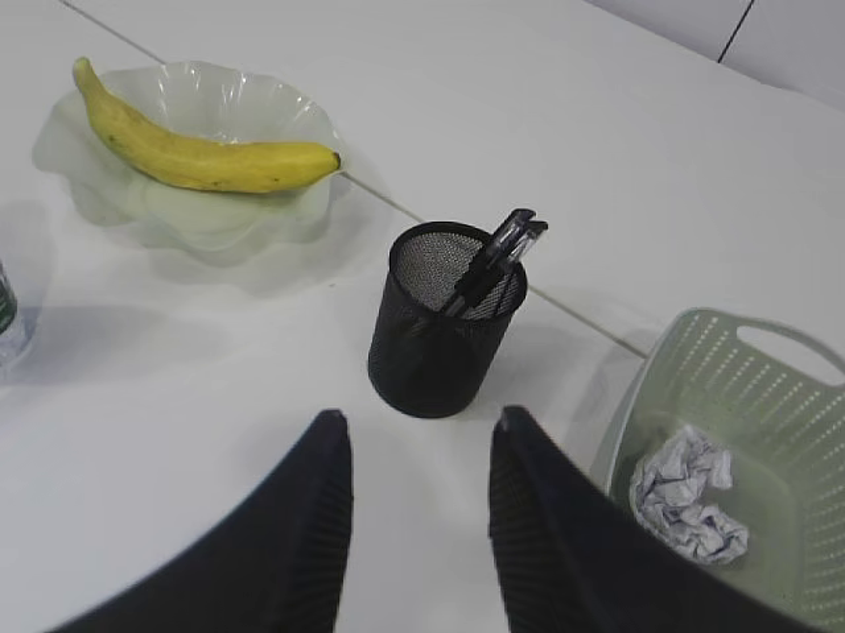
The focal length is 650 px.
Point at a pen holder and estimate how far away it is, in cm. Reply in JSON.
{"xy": [429, 361], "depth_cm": 37.8}
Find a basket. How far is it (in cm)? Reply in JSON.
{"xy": [779, 418], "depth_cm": 42.7}
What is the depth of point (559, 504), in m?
0.084
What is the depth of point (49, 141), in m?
0.458
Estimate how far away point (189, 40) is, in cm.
68.7
